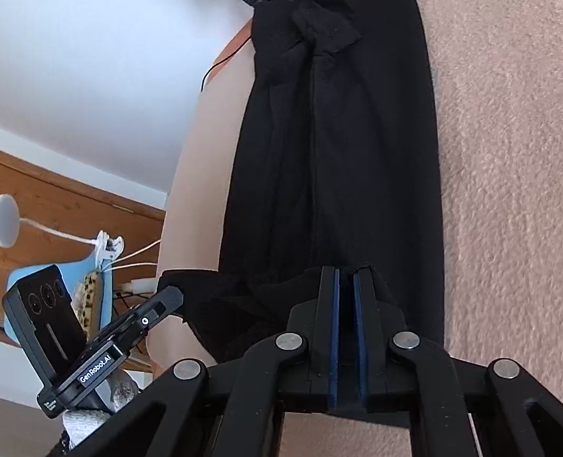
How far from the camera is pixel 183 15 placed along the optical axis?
0.546 meters

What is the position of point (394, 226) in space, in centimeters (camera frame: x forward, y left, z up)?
(15.8, -5.7, 0.0)

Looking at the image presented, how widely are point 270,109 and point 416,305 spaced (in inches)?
9.07

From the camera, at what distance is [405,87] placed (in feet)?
0.564

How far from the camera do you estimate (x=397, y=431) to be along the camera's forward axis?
0.429 feet

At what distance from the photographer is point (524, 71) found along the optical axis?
0.113 m

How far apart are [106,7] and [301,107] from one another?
0.608 m

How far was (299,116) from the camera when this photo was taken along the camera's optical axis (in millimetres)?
257

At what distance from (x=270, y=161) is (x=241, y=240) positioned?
0.234ft

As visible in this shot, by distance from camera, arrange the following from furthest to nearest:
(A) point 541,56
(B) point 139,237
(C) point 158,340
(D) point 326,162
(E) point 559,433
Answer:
(B) point 139,237, (C) point 158,340, (D) point 326,162, (A) point 541,56, (E) point 559,433

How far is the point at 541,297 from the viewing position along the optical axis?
9.5cm

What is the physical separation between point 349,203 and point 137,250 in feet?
5.931

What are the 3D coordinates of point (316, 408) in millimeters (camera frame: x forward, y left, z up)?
(67, -6, -42)

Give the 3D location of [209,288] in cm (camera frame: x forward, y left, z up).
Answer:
(17.4, 4.0, -3.3)

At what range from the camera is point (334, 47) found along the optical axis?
0.223m

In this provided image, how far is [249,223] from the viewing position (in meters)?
0.276

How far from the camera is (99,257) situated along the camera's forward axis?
810 millimetres

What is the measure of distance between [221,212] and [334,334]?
292 millimetres

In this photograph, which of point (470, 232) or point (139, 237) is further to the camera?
point (139, 237)

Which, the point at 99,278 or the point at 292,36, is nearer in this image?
the point at 292,36

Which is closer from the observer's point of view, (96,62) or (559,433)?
(559,433)

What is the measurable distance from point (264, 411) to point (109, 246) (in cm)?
91.6

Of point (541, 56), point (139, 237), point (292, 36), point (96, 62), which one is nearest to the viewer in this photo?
point (541, 56)
